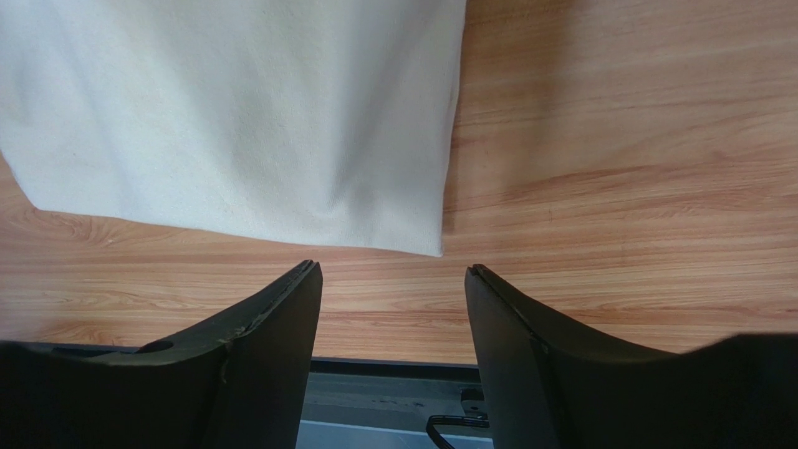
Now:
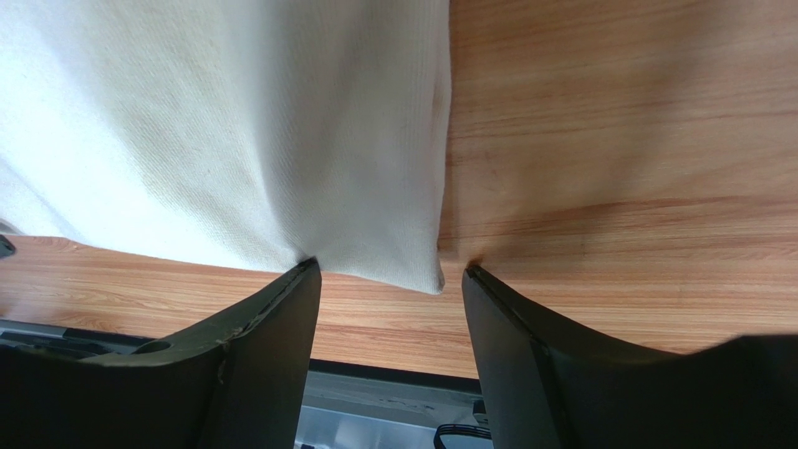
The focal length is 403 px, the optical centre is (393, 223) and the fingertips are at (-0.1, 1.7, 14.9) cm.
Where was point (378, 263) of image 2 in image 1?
[394, 233]
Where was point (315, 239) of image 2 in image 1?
[350, 206]
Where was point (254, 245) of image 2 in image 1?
[296, 215]
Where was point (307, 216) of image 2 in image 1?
[347, 184]
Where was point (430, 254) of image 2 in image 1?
[436, 224]
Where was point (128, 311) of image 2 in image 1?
[136, 315]
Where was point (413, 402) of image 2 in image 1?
[404, 400]
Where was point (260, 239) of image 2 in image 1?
[303, 208]
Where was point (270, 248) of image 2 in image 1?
[309, 217]
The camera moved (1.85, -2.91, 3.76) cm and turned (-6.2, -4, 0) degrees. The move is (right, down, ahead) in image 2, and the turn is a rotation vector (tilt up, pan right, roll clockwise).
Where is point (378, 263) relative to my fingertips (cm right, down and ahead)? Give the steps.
Same point in image 1: (394, 233)
Lens distortion: small
With the camera's turn undone = (394, 233) rotated by (6.2, 4, 0) degrees = (422, 189)
Parallax in y = 189 − 263 = -74 px
Pixels from centre = 189 − 223 = -34 px
Depth = (focal length × move down − pixels from centre × move ahead) ÷ parallax = (403 × (-2.91) − (-34) × 3.76) ÷ (-74) = (-1172.73 − (-127.84)) ÷ (-74) = -1044.89 ÷ (-74) = 14.1 cm
Right of the camera = (x − centre x) × depth ÷ focal length = (378 − 393) × 14.1 ÷ 403 = -0.5 cm
Down from the camera = (y − centre y) × depth ÷ focal length = (263 − 223) × 14.1 ÷ 403 = 1.4 cm
Offset = (right, down, depth) − fingertips = (-0.5, 1.4, 14.1) − (-0.1, 1.7, 14.9) = (-0.4, -0.3, -0.8) cm
Between the fingers? yes
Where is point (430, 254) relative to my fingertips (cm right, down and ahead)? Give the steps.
Same point in image 1: (436, 224)
Lens distortion: small
With the camera's turn undone = (436, 224) rotated by (6.2, 4, 0) degrees = (465, 180)
Parallax in y = 180 − 254 = -74 px
Pixels from centre = 180 − 223 = -43 px
Depth = (focal length × move down − pixels from centre × move ahead) ÷ parallax = (403 × (-2.91) − (-43) × 3.76) ÷ (-74) = (-1172.73 − (-161.68)) ÷ (-74) = -1011.05 ÷ (-74) = 13.7 cm
Right of the camera = (x − centre x) × depth ÷ focal length = (430 − 393) × 13.7 ÷ 403 = 1.3 cm
Down from the camera = (y − centre y) × depth ÷ focal length = (254 − 223) × 13.7 ÷ 403 = 1.1 cm
Offset = (right, down, depth) − fingertips = (1.3, 1.1, 13.7) − (-0.1, 1.7, 14.9) = (1.4, -0.6, -1.2) cm
Between the fingers? maybe
